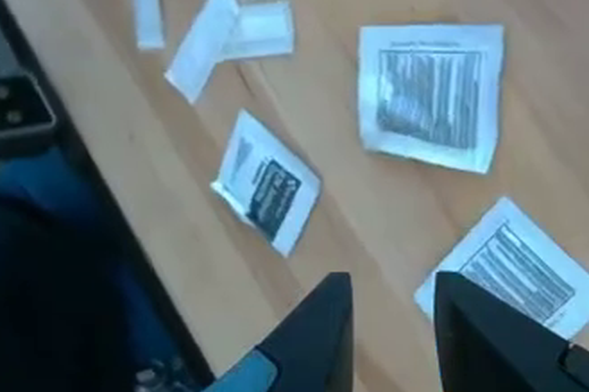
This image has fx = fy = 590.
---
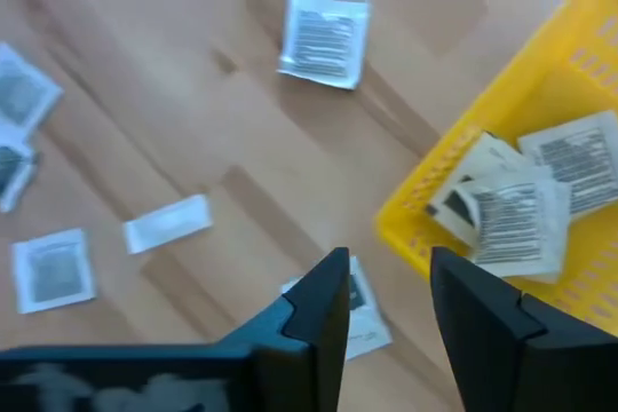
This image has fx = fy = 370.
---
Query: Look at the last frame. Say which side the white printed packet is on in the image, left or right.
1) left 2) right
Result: 1)
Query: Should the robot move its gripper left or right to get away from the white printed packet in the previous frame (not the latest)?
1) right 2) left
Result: 2)
